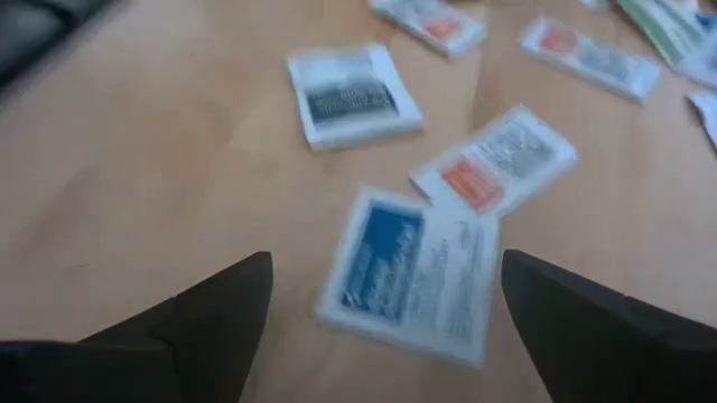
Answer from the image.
<question>If the red-printed packet at (496,169) gets towed away from the middle of the image, which side goes last, left or right?
(1) left
(2) right</question>
<answer>(1)</answer>
<question>If the photo is revealed on screen with an upward wipe, which of the white packet at (407,296) or the red-printed packet at (496,169) shows up first?
(1) the white packet
(2) the red-printed packet</question>
<answer>(1)</answer>
